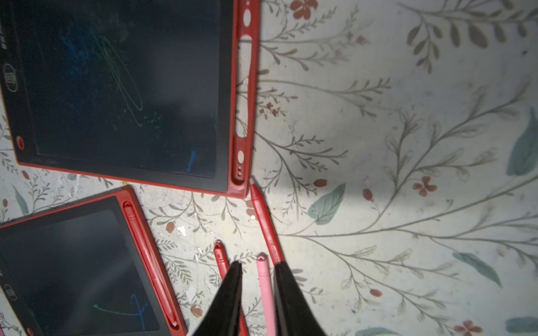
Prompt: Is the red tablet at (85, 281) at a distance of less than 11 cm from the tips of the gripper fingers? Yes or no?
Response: No.

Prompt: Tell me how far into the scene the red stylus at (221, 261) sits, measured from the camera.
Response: Roughly 15.3 cm.

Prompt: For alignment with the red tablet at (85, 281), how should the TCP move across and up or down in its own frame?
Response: 17.9 cm left / 9.6 cm down.

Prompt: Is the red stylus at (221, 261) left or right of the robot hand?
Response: Left.

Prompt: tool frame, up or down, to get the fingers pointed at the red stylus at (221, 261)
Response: Down.

